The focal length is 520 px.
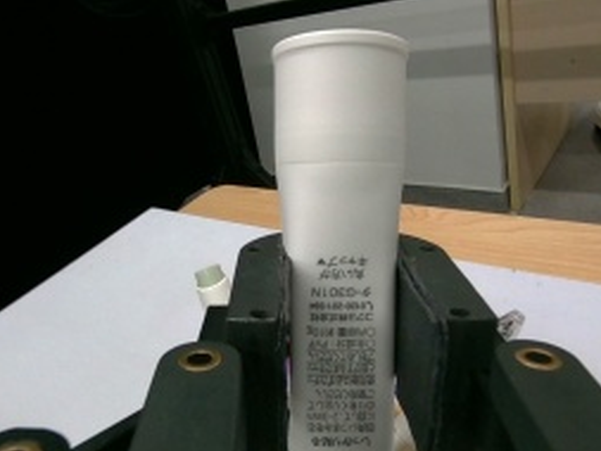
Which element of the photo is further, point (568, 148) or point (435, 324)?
point (568, 148)

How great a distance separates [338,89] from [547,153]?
1748 millimetres

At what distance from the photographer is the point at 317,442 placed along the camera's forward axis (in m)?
0.085

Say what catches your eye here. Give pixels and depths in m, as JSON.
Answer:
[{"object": "white plastic tube", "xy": [340, 281], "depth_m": 0.082}]

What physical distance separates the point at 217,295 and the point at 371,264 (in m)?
0.110

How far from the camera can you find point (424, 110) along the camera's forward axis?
1448 mm

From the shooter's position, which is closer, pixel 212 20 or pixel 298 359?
pixel 298 359

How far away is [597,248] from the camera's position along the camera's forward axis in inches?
14.56

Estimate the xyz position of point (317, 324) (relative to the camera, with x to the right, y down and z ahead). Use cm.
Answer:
(0.3, 1.6, 8.3)

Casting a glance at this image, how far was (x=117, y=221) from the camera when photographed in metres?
1.106

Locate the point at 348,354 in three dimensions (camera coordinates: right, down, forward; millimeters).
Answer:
(8, 21, 84)

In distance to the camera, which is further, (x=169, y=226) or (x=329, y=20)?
(x=329, y=20)

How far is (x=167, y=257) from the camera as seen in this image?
482 mm

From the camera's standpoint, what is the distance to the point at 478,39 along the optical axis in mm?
1283

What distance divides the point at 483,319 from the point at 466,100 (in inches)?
55.55

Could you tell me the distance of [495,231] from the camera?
0.417 meters

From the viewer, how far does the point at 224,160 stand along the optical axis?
1.317 metres

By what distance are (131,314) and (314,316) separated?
363 mm
